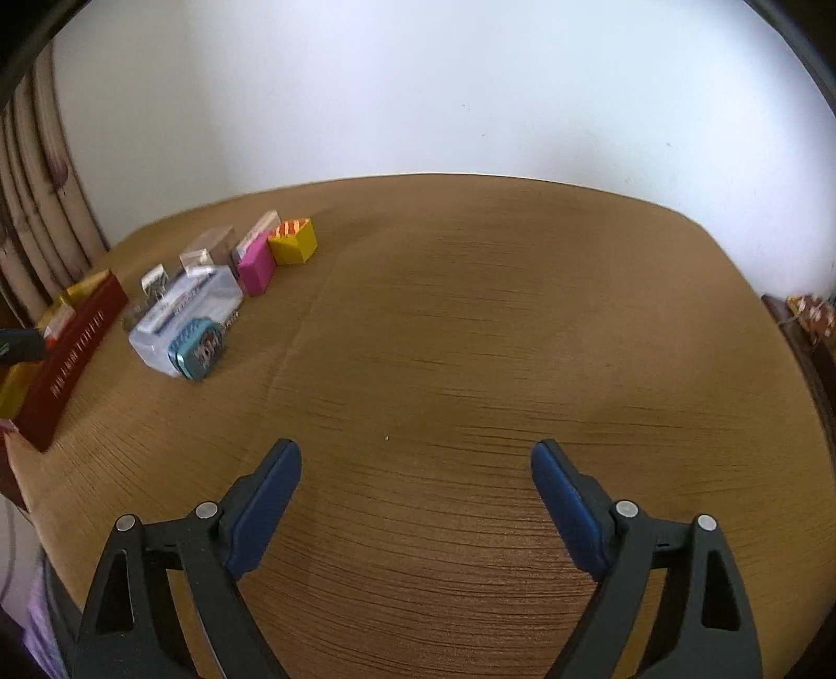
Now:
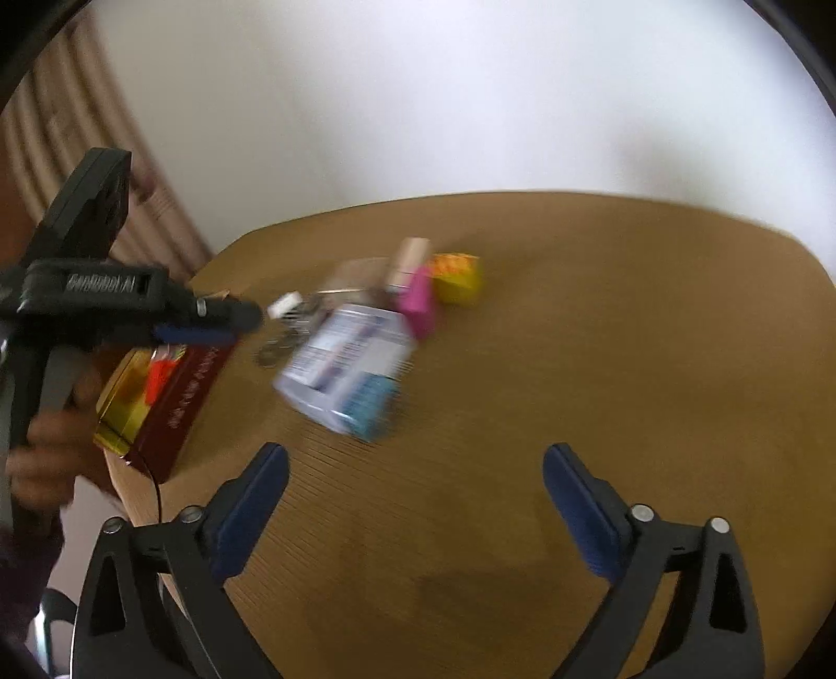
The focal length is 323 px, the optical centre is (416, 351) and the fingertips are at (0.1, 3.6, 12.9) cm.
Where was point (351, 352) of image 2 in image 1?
[186, 301]
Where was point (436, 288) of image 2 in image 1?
[269, 249]
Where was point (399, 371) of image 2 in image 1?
[226, 318]
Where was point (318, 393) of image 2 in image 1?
[155, 337]
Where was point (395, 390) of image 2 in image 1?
[216, 330]
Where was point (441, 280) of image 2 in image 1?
[275, 242]
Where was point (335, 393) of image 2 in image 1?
[166, 334]
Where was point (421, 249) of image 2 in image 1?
[269, 220]
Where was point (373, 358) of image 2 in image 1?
[202, 304]
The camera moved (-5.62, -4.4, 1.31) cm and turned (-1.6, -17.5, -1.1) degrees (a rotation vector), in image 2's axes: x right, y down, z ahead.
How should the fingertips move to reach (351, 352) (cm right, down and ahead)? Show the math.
In image 1: (186, 301)
Lens distortion: too large to triangulate
Depth ~ 20.9 cm
Right of the camera = (x - centre x) * depth / focal length = (351 - 416) * 20.9 / 323 = -4.2 cm
Down from the camera = (y - centre y) * depth / focal length = (352 - 351) * 20.9 / 323 = 0.1 cm
From the fingertips = (right, down, depth) - fingertips = (-4.2, 0.1, 20.9) - (0.1, 3.6, 12.9) = (-4.3, -3.5, 8.0) cm
Between the fingers? no
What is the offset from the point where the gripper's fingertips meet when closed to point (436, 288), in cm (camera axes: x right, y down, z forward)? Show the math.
In image 1: (269, 249)
Lens distortion: too large to triangulate
Depth ~ 25.4 cm
Right of the camera = (x - centre x) * depth / focal length = (436 - 416) * 25.4 / 323 = 1.6 cm
Down from the camera = (y - centre y) * depth / focal length = (288 - 351) * 25.4 / 323 = -5.0 cm
From the fingertips = (right, down, depth) - fingertips = (1.6, -5.0, 25.4) - (0.1, 3.6, 12.9) = (1.5, -8.6, 12.5) cm
Between the fingers? no
